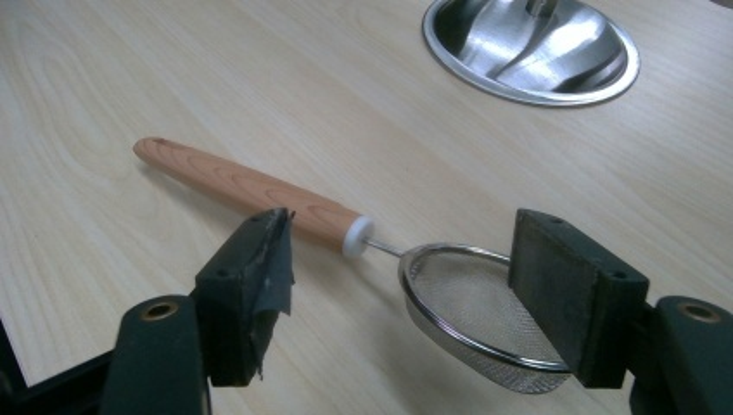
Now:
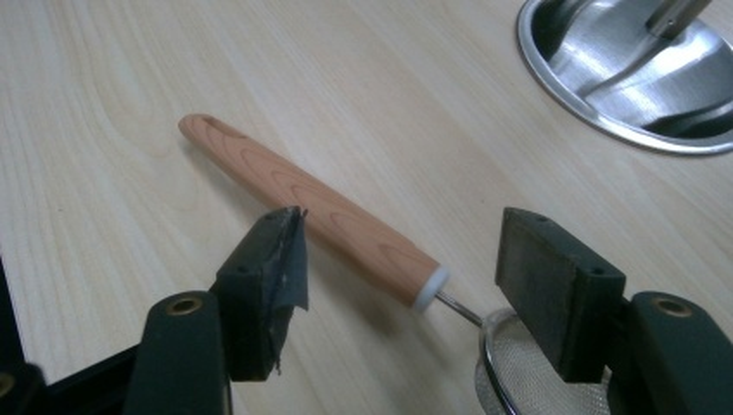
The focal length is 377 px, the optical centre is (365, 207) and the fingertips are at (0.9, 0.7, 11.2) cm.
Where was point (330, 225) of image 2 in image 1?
[266, 200]
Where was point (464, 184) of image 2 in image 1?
[389, 158]
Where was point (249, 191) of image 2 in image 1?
[202, 192]
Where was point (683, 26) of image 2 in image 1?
[554, 5]
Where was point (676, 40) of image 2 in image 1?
[555, 17]
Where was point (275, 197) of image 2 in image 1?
[220, 189]
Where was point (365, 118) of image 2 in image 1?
[298, 120]
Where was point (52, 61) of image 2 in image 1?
[17, 118]
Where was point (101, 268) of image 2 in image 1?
[78, 277]
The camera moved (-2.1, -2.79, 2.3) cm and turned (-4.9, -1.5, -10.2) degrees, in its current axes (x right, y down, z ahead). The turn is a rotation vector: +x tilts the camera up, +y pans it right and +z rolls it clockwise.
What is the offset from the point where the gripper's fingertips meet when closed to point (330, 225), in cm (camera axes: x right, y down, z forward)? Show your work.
Match in image 1: (266, 200)
Lens distortion: small
Without the rotation = (266, 200) rotated by (4.9, 1.5, 10.2) degrees = (281, 151)
Disparity in y = 151 - 225 = -74 px
Pixels from centre = 151 - 207 = -56 px
Depth = (focal length * move down - pixels from centre * move ahead) / disparity = (377 * (-2.79) - (-56) * 2.3) / (-74) = (-1051.83 - (-128.8)) / (-74) = -923.03 / (-74) = 12.5 cm
Right of the camera = (x - centre x) * depth / focal length = (330 - 365) * 12.5 / 377 = -1.2 cm
Down from the camera = (y - centre y) * depth / focal length = (225 - 207) * 12.5 / 377 = 0.6 cm
From the fingertips = (right, down, depth) - fingertips = (-1.2, 0.6, 12.5) - (0.9, 0.7, 11.2) = (-2.1, -0.1, 1.3) cm
Would the fingertips close on that exact spot? maybe
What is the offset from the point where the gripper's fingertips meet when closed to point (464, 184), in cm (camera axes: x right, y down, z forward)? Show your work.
Match in image 1: (389, 158)
Lens distortion: small
Without the rotation = (389, 158) rotated by (4.9, 1.5, 10.2) degrees = (411, 131)
Disparity in x = 411 - 464 = -53 px
Pixels from centre = 411 - 365 = 46 px
Depth = (focal length * move right - pixels from centre * move ahead) / disparity = (377 * (-2.1) - 46 * 2.3) / (-53) = (-791.7 - 105.8) / (-53) = -897.5 / (-53) = 16.9 cm
Right of the camera = (x - centre x) * depth / focal length = (464 - 365) * 16.9 / 377 = 4.4 cm
Down from the camera = (y - centre y) * depth / focal length = (184 - 207) * 16.9 / 377 = -1.0 cm
From the fingertips = (right, down, depth) - fingertips = (4.4, -1.0, 16.9) - (0.9, 0.7, 11.2) = (3.5, -1.7, 5.7) cm
Would the fingertips close on that exact spot? no
